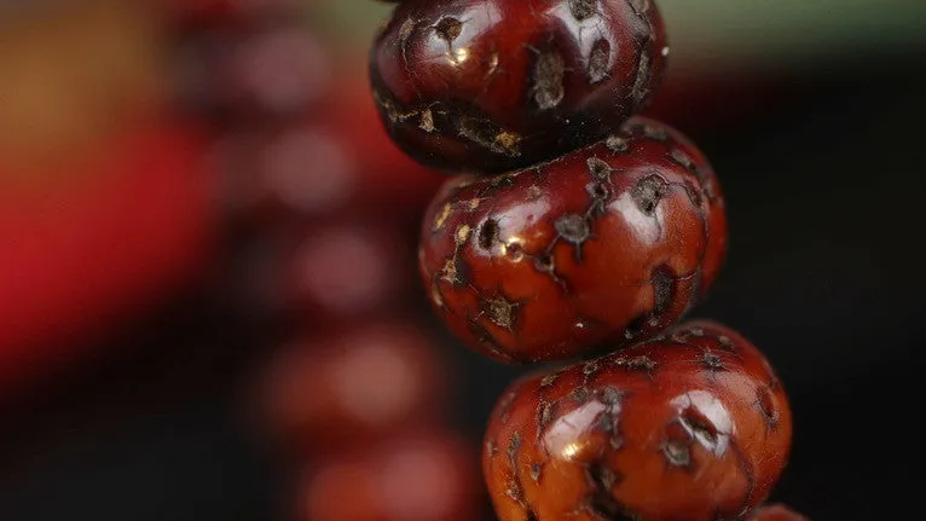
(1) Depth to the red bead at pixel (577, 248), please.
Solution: 6.9 centimetres from the camera.
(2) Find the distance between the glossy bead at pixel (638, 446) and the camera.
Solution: Its depth is about 6.9 centimetres.
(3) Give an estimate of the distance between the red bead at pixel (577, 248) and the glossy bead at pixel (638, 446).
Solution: Roughly 0.7 centimetres in a straight line.
